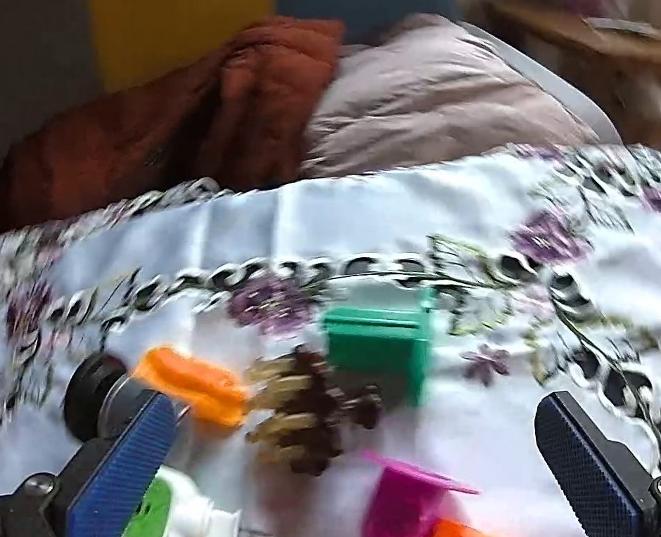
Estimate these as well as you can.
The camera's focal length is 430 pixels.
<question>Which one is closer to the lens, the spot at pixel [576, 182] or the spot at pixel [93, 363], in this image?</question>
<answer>Should be the spot at pixel [93, 363].</answer>
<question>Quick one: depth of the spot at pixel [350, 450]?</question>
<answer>I'd estimate 211 mm.</answer>
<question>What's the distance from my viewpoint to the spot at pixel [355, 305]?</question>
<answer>Roughly 280 mm from the viewpoint.</answer>
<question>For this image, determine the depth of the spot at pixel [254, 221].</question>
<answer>Close to 355 mm.</answer>
